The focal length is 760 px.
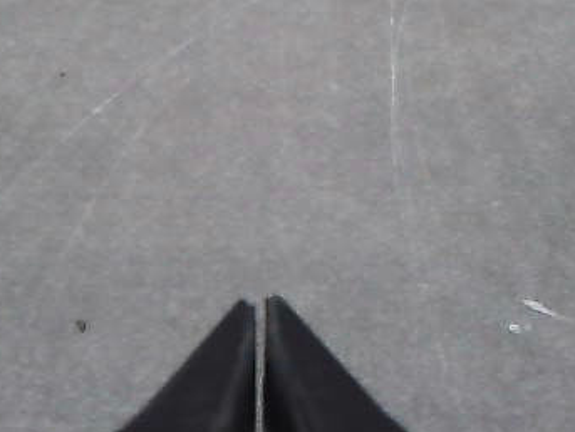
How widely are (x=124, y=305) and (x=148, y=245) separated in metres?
0.028

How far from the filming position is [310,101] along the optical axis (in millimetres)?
357

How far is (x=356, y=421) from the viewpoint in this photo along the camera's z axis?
0.288 ft

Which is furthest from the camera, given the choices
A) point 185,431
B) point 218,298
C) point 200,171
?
point 200,171

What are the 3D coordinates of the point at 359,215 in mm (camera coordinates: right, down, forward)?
(29, 0, 303)

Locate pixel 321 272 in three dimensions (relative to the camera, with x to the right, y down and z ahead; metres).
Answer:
(0.012, 0.020, 0.278)

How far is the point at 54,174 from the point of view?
0.988ft

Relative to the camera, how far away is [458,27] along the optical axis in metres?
0.424

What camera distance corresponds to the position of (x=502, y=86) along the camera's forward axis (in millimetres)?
382

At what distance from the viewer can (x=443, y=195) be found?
31.6 centimetres

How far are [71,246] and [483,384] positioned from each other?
0.149 metres

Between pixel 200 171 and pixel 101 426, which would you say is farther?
pixel 200 171

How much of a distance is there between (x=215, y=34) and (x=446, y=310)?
0.659 feet

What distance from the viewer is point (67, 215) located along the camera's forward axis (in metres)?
0.286

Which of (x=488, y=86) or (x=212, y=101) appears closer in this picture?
(x=212, y=101)

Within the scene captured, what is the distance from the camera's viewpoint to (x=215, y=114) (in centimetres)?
34.2

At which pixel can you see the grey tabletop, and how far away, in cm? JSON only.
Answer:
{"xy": [210, 77], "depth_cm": 36.3}

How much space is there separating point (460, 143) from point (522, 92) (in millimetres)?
59
